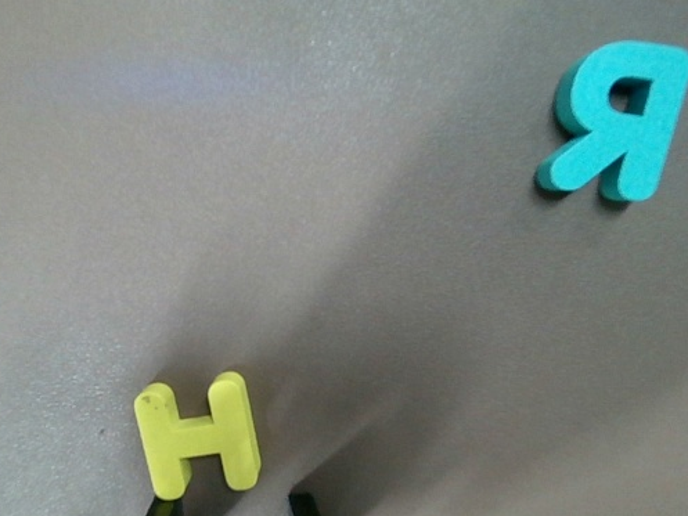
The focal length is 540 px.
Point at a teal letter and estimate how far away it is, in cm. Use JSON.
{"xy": [622, 147], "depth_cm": 12.4}
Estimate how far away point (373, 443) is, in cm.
14.9
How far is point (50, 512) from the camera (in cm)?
15.8
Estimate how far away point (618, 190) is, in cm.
12.7
